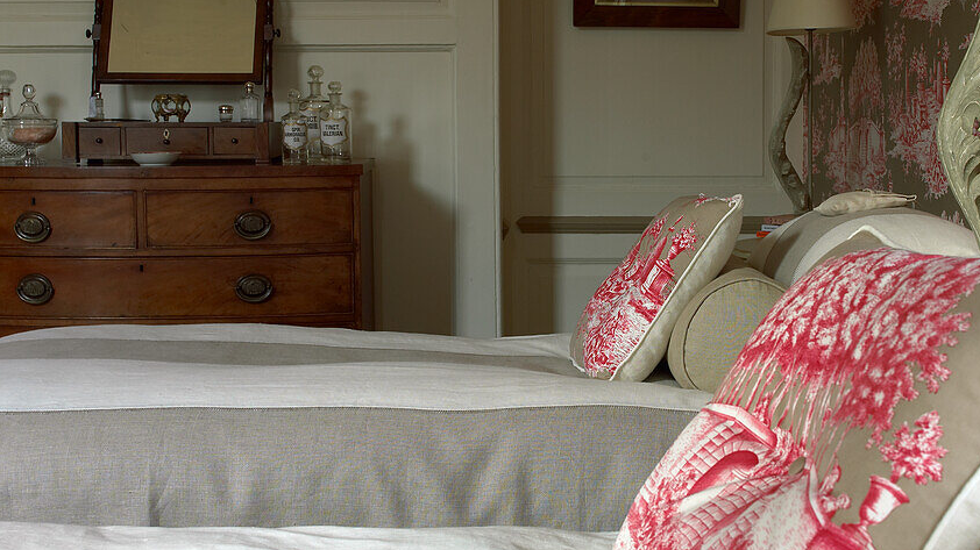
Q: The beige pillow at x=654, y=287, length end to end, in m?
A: 0.386 metres
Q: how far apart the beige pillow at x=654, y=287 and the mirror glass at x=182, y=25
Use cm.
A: 237.1 centimetres
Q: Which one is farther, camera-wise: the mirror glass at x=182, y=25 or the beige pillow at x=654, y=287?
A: the mirror glass
